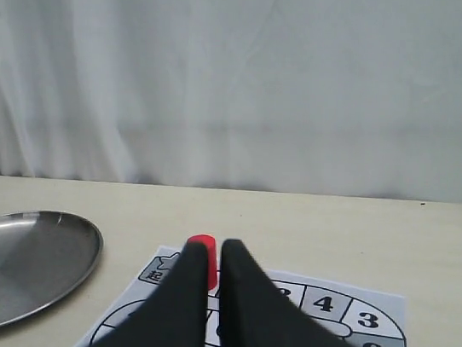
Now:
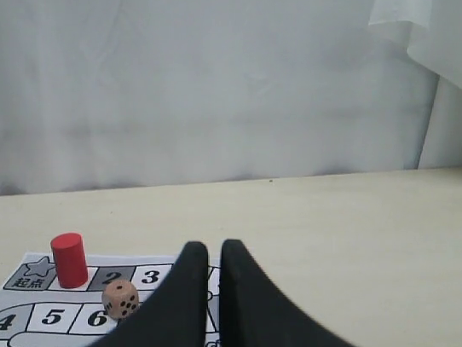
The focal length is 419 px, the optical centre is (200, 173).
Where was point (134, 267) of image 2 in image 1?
hidden
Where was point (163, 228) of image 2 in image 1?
[294, 241]
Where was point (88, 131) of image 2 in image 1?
[225, 130]
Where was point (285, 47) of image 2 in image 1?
out of view
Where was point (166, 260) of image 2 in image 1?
[297, 279]
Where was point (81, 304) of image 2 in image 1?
[210, 310]
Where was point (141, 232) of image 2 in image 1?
[272, 242]
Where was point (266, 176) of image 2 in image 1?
[416, 197]
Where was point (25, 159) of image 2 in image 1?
[164, 151]
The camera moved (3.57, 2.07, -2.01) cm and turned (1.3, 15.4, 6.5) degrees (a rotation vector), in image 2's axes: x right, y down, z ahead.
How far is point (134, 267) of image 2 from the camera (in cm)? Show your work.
Match in image 1: hidden, so can't triangulate
Estimated depth ~ 51.0 cm
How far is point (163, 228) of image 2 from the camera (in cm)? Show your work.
Match in image 1: (294, 241)
Lens distortion: small
Without the rotation = (294, 241) rotated by (-1.3, -15.4, -6.5) degrees = (188, 244)
Disparity in x = 188 - 163 = 25 px
Pixels from centre = 188 - 200 = -12 px
Depth = (focal length * move right - pixels from centre * move ahead) / disparity = (419 * 3.57 - (-12) * (-2.01)) / 25 = (1495.83 - 24.12) / 25 = 1471.71 / 25 = 58.9 cm
